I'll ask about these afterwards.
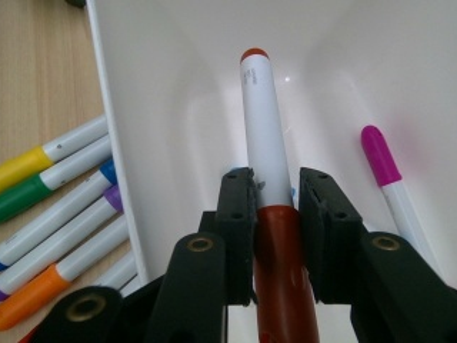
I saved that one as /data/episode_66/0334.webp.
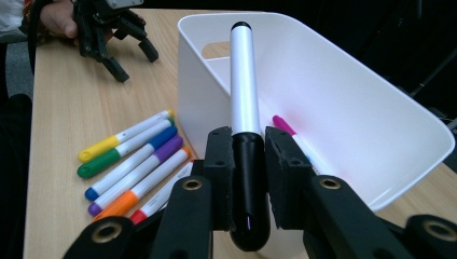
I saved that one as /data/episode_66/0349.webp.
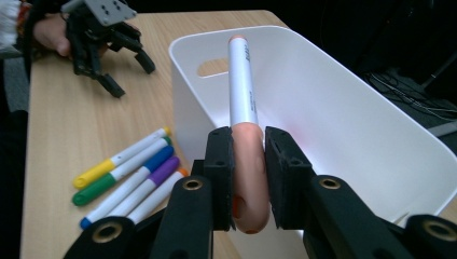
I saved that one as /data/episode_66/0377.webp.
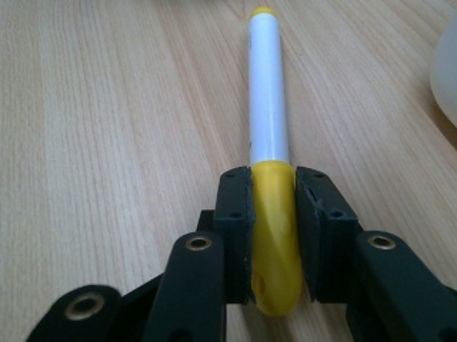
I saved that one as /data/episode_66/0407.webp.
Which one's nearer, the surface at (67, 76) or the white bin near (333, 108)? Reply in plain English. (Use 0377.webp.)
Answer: Should be the white bin near (333, 108).
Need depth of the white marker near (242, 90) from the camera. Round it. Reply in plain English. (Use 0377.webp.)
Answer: The white marker near (242, 90) sits about 0.14 metres away.
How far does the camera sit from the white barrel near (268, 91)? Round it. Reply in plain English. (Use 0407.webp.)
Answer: Depth: 0.11 metres.
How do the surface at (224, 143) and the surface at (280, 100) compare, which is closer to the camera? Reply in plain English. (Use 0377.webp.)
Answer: The surface at (224, 143) is nearer the lens.
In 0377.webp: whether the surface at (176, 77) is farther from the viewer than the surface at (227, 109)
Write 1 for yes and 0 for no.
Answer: 0
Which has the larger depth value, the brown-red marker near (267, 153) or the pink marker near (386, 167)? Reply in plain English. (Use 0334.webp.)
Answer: The farther one is the pink marker.
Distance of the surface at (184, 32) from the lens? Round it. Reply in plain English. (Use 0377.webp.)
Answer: Roughly 0.54 metres from the viewpoint.
